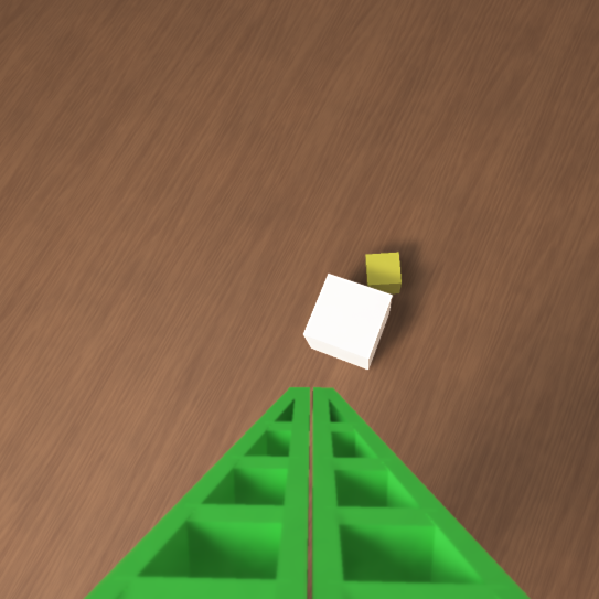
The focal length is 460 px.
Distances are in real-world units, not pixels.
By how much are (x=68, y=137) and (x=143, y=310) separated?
24.0cm

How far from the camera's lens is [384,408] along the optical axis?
396mm

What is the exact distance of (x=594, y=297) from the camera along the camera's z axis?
15.72 inches

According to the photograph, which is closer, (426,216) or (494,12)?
(426,216)

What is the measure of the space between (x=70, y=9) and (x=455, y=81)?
0.494 metres

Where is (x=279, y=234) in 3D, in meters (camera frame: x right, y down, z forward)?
(-0.020, -0.064, 0.460)

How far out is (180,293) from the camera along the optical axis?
1.493ft

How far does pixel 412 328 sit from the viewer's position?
41.3 cm

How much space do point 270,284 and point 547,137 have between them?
0.305 metres

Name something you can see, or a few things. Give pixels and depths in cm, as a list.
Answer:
- cube [348, 321]: 36.7 cm
- block [384, 271]: 40.2 cm

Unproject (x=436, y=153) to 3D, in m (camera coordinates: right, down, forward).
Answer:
(0.137, -0.145, 0.462)

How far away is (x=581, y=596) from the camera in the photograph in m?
0.337

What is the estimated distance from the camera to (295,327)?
1.406 feet

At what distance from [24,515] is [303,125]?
45.9 centimetres

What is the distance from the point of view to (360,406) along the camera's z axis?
0.399 meters

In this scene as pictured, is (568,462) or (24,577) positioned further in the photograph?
(24,577)

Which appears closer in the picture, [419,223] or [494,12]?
[419,223]

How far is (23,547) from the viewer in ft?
1.322
